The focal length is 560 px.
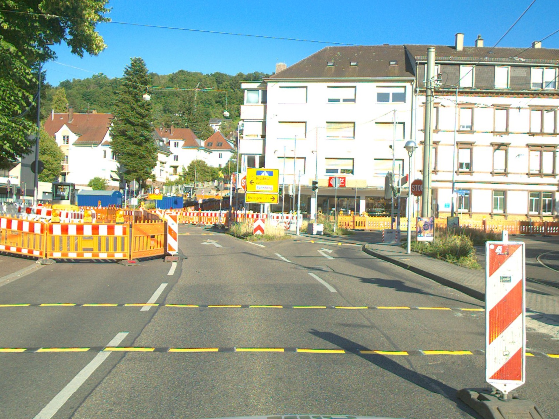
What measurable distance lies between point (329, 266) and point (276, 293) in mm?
5396

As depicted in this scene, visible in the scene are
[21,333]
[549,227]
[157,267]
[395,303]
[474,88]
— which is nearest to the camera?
[21,333]

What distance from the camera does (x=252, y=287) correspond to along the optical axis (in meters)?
10.8

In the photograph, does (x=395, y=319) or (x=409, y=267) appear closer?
(x=395, y=319)

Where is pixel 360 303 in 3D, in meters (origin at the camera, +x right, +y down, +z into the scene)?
(1.35, 1.50, 9.41)

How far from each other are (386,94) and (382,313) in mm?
46606

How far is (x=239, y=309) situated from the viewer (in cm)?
862

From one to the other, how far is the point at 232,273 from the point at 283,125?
37.6 meters

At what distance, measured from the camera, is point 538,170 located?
157 feet

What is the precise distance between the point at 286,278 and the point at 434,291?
320 centimetres

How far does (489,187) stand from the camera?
4756 centimetres

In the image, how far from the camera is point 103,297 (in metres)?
9.45

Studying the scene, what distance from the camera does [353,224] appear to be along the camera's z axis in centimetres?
4235

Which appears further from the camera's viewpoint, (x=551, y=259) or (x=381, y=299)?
(x=551, y=259)

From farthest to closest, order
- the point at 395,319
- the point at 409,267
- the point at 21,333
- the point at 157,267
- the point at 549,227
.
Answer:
1. the point at 549,227
2. the point at 409,267
3. the point at 157,267
4. the point at 395,319
5. the point at 21,333

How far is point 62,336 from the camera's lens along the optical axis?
682 cm

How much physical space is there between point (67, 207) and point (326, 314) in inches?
878

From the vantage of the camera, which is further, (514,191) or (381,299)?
(514,191)

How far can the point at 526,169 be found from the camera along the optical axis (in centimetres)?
4756

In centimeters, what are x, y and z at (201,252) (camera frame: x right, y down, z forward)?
(-271, 142, 1970)

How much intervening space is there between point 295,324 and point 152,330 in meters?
1.89

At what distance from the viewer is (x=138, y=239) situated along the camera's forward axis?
15.3m

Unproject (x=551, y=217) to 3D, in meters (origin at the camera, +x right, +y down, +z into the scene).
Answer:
(22.95, 0.65, 47.46)
